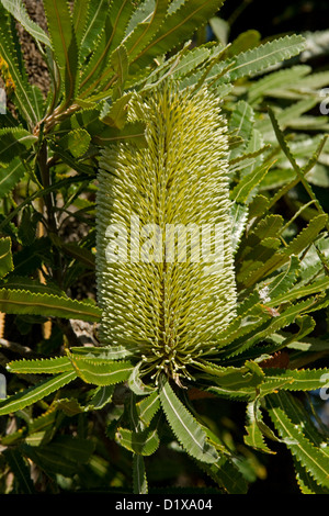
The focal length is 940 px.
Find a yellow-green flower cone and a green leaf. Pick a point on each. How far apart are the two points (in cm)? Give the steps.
Yellow-green flower cone: at (173, 201), depth ≈ 56.2 cm
Green leaf: at (186, 427), depth ≈ 52.5 cm
Gap in the image plane ≈ 12.8 cm
Depth gap = 56.2 − 52.5 = 3.7 cm
Total distance = √(gap in the image plane² + depth gap²) = √(12.8² + 3.7²) = 13.3 cm
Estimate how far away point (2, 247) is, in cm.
53.9
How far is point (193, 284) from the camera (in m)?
0.56
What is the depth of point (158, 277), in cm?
55.8
